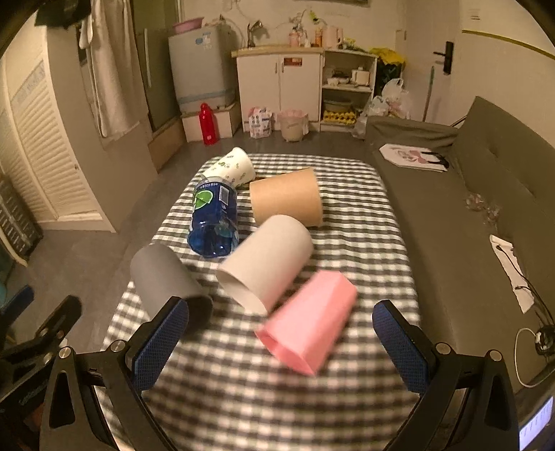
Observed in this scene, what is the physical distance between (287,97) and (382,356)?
1952 millimetres

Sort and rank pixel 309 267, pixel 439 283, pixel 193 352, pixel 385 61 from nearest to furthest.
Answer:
pixel 193 352, pixel 309 267, pixel 439 283, pixel 385 61

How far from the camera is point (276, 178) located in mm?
294

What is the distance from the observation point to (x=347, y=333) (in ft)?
0.693

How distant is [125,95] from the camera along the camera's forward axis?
924mm

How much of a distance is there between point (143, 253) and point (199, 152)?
1.689 m

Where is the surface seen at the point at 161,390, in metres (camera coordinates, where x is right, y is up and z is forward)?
(-0.126, -0.175, 0.164)

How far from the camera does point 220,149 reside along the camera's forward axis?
1.713 meters

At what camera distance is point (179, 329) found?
92 mm

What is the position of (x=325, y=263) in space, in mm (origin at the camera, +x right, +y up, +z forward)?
(63, -49, 281)

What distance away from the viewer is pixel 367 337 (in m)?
0.205

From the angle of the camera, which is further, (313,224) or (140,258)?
(313,224)

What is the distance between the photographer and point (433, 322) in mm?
447

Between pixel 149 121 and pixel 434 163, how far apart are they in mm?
1891

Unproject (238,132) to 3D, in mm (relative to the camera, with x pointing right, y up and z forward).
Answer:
(-373, 890, 1967)

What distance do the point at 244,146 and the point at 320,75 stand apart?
0.897 meters

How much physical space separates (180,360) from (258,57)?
1.982 m

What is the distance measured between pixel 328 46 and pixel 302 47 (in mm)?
247

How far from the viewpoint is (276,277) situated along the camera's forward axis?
0.211 meters

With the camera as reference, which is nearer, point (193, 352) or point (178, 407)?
point (178, 407)

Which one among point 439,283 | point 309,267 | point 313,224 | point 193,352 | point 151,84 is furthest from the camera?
point 151,84

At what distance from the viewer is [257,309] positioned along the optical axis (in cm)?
24.0
